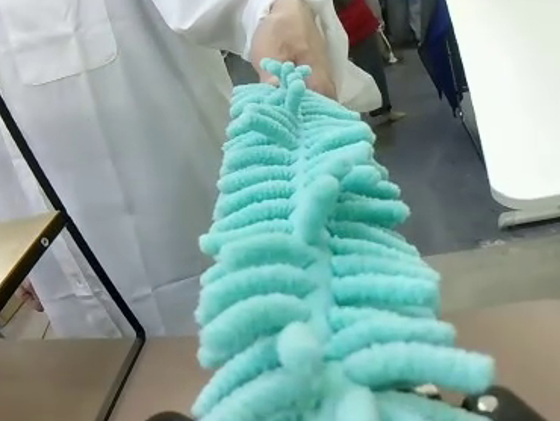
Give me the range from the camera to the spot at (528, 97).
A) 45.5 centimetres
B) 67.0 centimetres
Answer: B
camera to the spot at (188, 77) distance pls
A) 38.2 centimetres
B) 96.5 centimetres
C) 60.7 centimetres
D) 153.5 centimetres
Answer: C
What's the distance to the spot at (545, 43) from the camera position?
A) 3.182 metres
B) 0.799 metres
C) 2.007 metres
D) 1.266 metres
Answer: B
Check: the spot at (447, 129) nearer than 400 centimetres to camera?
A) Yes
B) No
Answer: A
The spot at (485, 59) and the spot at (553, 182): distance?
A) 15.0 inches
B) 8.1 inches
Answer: A
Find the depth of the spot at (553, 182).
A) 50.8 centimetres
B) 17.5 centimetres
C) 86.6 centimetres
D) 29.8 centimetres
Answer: A
